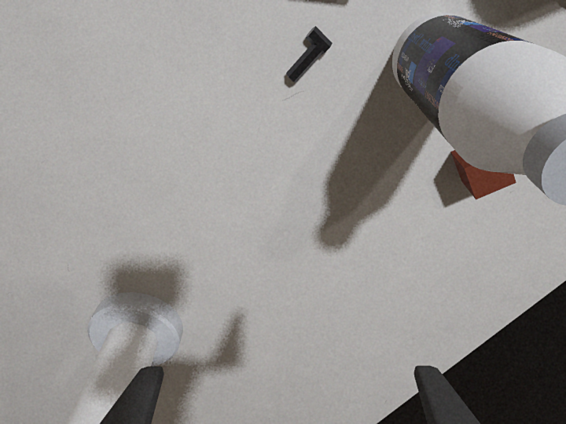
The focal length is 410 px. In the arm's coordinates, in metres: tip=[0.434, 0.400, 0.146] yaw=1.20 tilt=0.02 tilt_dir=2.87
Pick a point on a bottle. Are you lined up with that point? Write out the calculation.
Bottle: at (489, 96)
Spot straight below the gripper: (287, 114)
Error right in the picture ≈ 0.081 m
Error up in the picture ≈ 0.051 m
Picture right, in the arm's axes = (cos(yaw), sin(yaw)) = (cos(1.20), sin(1.20)) = (0.362, 0.932)
Picture up, in the arm's axes = (-sin(yaw), cos(yaw)) = (-0.932, 0.362)
Move = error right × picture right + error up × picture up = 0.081 × (0.362, 0.932) + 0.051 × (-0.932, 0.362) = (-0.018, 0.094) m
Target = tip + move = (0.434, 0.400) + (-0.018, 0.094) = (0.416, 0.494) m
Distance to move = √((-0.018)² + 0.094²) = 0.096 m
Lined up (within 0.02 m)? 0.096 ≥ 0.02, so no
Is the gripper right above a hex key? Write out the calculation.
Hex key: at (310, 54)
Spot straight below the gripper: (287, 114)
Error right in the picture ≈ 0.016 m
Error up in the picture ≈ 0.044 m
Picture right, in the arm's axes = (cos(yaw), sin(yaw)) = (cos(1.20), sin(1.20)) = (0.362, 0.932)
Picture up, in the arm's axes = (-sin(yaw), cos(yaw)) = (-0.932, 0.362)
Move = error right × picture right + error up × picture up = 0.016 × (0.362, 0.932) + 0.044 × (-0.932, 0.362) = (-0.035, 0.031) m
Target = tip + move = (0.434, 0.400) + (-0.035, 0.031) = (0.399, 0.431) m
Distance to move = √((-0.035)² + 0.031²) = 0.047 m
Lined up (within 0.02 m)? 0.047 ≥ 0.02, so no
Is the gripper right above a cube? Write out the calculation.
Cube: at (481, 178)
Spot straight below the gripper: (287, 114)
Error right in the picture ≈ 0.141 m
Error up in the picture ≈ -0.040 m
Picture right, in the arm's axes = (cos(yaw), sin(yaw)) = (cos(1.20), sin(1.20)) = (0.362, 0.932)
Picture up, in the arm's axes = (-sin(yaw), cos(yaw)) = (-0.932, 0.362)
Move = error right × picture right + error up × picture up = 0.141 × (0.362, 0.932) + (-0.040) × (-0.932, 0.362) = (0.088, 0.117) m
Target = tip + move = (0.434, 0.400) + (0.088, 0.117) = (0.522, 0.517) m
Distance to move = √(0.088² + 0.117²) = 0.146 m
Lined up (within 0.02 m)? 0.146 ≥ 0.02, so no
